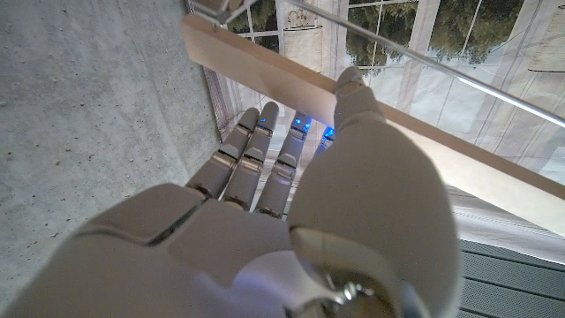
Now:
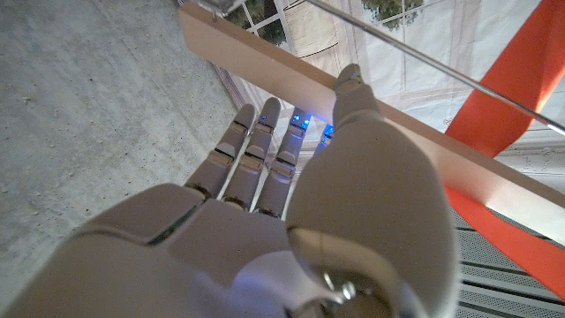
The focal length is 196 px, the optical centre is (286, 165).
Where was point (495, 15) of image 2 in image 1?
[425, 88]
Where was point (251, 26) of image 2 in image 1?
[249, 31]
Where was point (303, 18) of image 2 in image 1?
[298, 42]
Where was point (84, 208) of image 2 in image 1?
[5, 149]
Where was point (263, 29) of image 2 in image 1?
[260, 38]
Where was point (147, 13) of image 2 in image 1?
out of view
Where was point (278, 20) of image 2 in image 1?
[276, 36]
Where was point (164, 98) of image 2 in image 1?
[141, 64]
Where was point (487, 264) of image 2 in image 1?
hidden
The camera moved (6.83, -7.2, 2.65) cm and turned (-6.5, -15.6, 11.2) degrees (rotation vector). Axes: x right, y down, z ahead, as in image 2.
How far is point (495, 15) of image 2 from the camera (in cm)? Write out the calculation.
In image 1: (425, 88)
Lens distortion: small, but non-square pixels can throw off triangulation
Estimated depth: about 35.1 cm
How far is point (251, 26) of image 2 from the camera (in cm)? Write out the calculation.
In image 1: (249, 31)
Lens distortion: small, but non-square pixels can throw off triangulation
Estimated depth: about 53.7 cm
